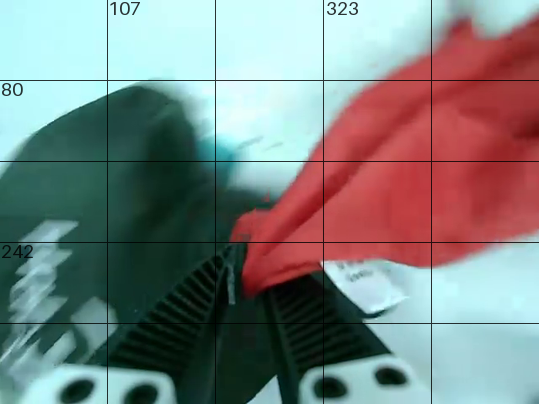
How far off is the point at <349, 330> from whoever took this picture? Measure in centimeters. 9.4
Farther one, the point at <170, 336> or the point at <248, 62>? point at <248, 62>
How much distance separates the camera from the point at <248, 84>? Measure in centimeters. 25.2
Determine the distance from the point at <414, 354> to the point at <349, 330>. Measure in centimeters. 15.8
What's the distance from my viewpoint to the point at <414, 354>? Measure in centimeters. 22.5
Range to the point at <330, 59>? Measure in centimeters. 22.7
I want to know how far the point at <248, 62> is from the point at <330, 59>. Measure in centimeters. 5.6
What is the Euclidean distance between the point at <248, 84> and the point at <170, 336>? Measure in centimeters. 19.6
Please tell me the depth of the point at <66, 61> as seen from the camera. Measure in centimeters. 32.9
